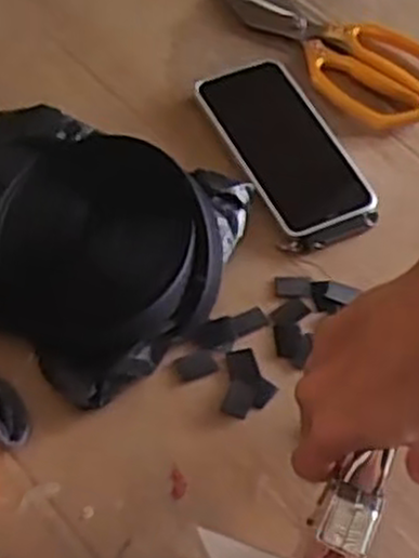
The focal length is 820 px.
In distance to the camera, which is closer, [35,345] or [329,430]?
[329,430]

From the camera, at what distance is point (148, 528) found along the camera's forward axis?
1.556ft

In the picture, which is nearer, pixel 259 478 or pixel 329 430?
pixel 329 430

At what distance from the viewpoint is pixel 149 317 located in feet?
1.68

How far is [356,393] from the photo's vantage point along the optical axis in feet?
1.21

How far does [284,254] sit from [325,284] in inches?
1.45

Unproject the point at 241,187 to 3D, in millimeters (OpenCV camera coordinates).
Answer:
(23, -63, 581)

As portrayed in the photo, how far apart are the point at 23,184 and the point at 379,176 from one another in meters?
0.27

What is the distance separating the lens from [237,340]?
54.4 cm

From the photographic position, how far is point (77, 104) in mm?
659

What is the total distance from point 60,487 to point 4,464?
36 mm

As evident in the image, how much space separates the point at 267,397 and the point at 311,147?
0.21 metres

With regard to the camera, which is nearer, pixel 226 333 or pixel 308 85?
pixel 226 333

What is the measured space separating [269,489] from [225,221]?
0.19 meters

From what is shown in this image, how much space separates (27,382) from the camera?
1.687ft

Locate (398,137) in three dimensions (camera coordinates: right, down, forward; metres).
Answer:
(0.148, -0.109, 0.650)

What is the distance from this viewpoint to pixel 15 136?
59.4 centimetres

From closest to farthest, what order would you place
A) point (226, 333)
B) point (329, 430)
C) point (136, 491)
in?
point (329, 430), point (136, 491), point (226, 333)

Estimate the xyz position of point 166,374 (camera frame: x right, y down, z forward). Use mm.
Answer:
(-28, 61, 524)

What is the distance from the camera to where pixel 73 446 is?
1.624 feet

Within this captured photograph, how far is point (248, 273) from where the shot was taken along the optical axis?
57.8 centimetres

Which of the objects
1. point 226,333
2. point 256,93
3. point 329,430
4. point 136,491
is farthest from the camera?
point 256,93

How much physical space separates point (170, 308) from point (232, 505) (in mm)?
129
